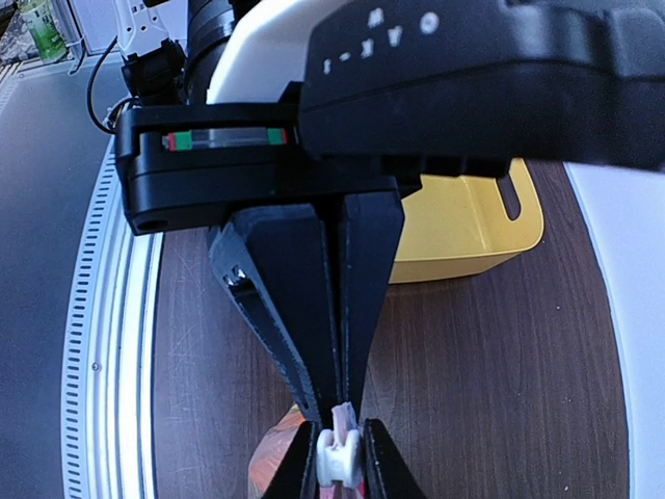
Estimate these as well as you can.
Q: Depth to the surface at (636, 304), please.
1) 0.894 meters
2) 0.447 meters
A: 2
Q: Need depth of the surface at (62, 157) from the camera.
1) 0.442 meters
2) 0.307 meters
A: 1
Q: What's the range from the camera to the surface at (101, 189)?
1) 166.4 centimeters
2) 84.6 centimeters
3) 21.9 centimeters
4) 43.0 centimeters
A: 4
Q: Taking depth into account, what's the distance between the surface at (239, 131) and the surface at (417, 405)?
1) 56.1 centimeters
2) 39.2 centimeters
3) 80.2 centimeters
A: 2
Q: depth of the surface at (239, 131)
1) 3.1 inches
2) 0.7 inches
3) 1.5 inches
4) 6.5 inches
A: 1
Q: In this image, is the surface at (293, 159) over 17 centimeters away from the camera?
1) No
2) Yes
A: 1
